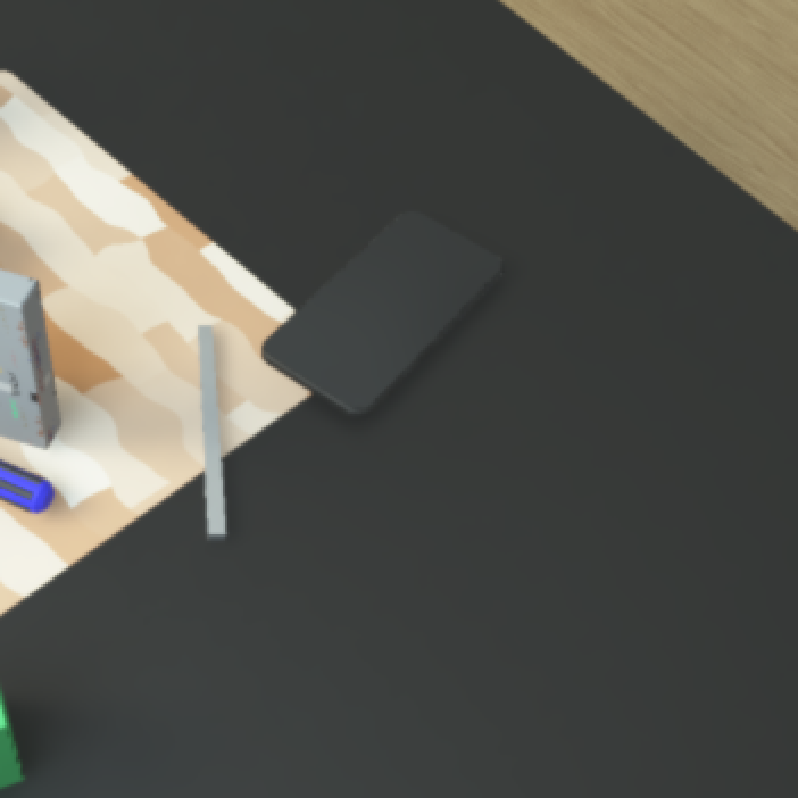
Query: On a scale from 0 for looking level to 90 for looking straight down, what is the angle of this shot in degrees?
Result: 51
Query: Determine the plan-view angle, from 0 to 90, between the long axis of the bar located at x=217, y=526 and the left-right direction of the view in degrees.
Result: 82
